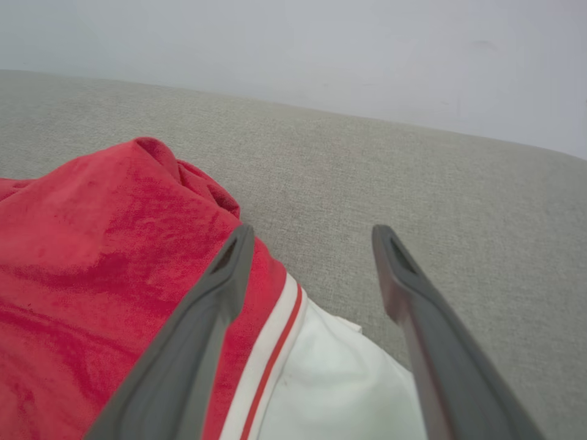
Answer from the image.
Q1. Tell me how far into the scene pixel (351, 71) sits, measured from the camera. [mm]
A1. I'd estimate 492 mm.

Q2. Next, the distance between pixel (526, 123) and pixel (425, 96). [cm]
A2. The distance is about 17.7 cm.

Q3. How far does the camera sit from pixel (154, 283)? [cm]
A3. 16.9 cm from the camera.

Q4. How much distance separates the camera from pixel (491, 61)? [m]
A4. It's 0.426 m away.

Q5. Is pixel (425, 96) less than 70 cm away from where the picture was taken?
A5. yep

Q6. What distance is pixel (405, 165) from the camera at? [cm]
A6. 30.4 cm or so.

